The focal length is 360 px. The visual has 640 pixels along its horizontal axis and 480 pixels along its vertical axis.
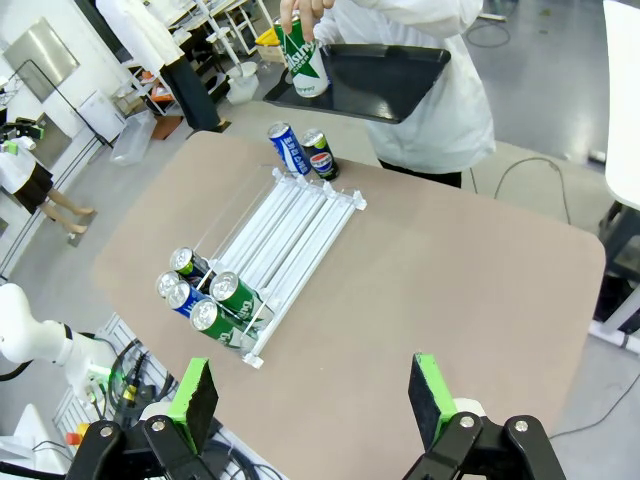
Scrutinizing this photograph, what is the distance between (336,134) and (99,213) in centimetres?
225.1

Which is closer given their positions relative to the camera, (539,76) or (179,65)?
(539,76)

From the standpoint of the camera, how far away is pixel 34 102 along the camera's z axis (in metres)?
2.868

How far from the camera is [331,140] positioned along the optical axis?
2.203 metres

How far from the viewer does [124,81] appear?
3.669m

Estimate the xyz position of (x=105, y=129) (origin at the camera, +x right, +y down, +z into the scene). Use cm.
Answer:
(-232.7, -128.9, 332.2)

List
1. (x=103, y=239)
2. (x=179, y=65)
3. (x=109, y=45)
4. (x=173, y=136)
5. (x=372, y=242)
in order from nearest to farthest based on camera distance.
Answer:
(x=372, y=242) → (x=179, y=65) → (x=103, y=239) → (x=173, y=136) → (x=109, y=45)

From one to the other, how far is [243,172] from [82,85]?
3853 millimetres

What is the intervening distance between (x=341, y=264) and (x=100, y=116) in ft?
12.382

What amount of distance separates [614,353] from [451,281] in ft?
3.855

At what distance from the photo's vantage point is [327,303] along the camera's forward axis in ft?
2.078

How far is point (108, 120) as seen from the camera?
329.6 cm

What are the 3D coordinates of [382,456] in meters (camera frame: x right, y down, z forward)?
(0.091, 0.304, 0.469)

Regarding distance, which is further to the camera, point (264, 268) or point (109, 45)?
point (109, 45)

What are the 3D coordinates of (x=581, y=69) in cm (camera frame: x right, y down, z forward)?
(181.8, -124.9, 184.8)

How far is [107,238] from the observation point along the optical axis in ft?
8.795

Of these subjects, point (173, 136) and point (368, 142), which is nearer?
point (368, 142)

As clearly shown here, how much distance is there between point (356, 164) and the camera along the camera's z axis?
0.781 meters

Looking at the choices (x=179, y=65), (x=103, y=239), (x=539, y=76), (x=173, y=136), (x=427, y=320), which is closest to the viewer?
(x=427, y=320)

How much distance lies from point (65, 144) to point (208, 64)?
200.4 centimetres

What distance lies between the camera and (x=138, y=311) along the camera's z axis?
2.604ft

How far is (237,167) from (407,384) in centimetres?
68.6

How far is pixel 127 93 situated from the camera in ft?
10.836
